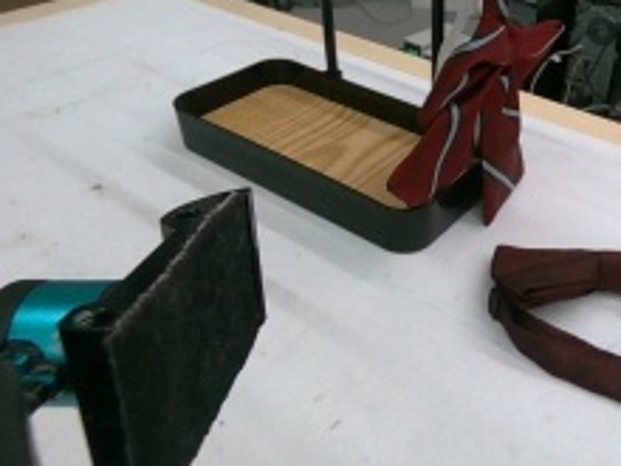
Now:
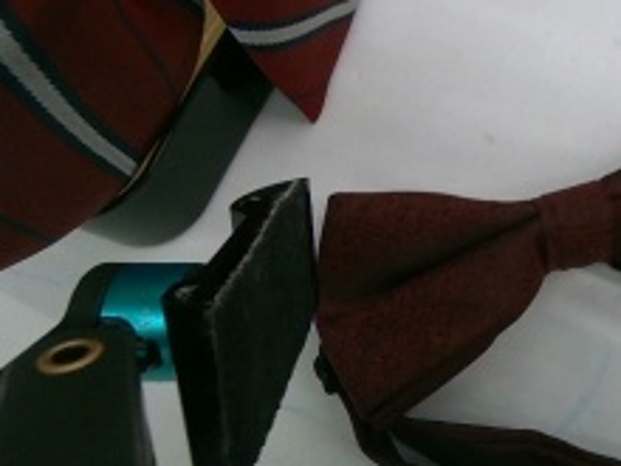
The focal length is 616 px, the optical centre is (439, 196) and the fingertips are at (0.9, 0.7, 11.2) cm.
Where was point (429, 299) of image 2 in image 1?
[547, 273]
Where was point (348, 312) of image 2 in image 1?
[510, 273]
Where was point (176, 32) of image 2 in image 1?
[470, 149]
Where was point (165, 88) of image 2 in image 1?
[455, 171]
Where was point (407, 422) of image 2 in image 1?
[527, 313]
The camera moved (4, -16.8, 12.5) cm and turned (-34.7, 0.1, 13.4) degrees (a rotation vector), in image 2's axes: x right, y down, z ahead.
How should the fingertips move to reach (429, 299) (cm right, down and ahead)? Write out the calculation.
Same point in image 1: (547, 273)
Lens distortion: small
With the camera's turn undone = (547, 273) rotated by (34.7, -0.1, -13.4) degrees = (528, -155)
Shift in y = -155 - 299 = -454 px
Pixels from centre = -155 - 196 = -351 px
Depth = (focal length · move down - pixels from centre · move ahead) / shift = (616 · (-16.8) - (-351) · 12.5) / (-454) = (-10348.8 - (-4387.5)) / (-454) = -5961.3 / (-454) = 13.1 cm
Right of the camera = (x - centre x) · depth / focal length = (429 - 439) · 13.1 / 616 = -0.2 cm
Down from the camera = (y - centre y) · depth / focal length = (299 - 196) · 13.1 / 616 = 2.2 cm
From the fingertips = (right, down, depth) - fingertips = (-0.2, 2.2, 13.1) - (0.9, 0.7, 11.2) = (-1.1, 1.5, 1.9) cm
Between the fingers? no
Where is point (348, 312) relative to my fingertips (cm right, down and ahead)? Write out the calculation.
Same point in image 1: (510, 273)
Lens distortion: small
With the camera's turn undone = (510, 273) rotated by (34.7, -0.1, -13.4) degrees = (487, -144)
Shift in y = -144 - 312 = -456 px
Pixels from centre = -144 - 196 = -340 px
Depth = (focal length · move down - pixels from centre · move ahead) / shift = (616 · (-16.8) - (-340) · 12.5) / (-456) = (-10348.8 - (-4250)) / (-456) = -6098.8 / (-456) = 13.4 cm
Right of the camera = (x - centre x) · depth / focal length = (348 - 439) · 13.4 / 616 = -2.0 cm
Down from the camera = (y - centre y) · depth / focal length = (312 - 196) · 13.4 / 616 = 2.5 cm
From the fingertips = (right, down, depth) - fingertips = (-2.0, 2.5, 13.4) - (0.9, 0.7, 11.2) = (-2.9, 1.8, 2.2) cm
Between the fingers? no
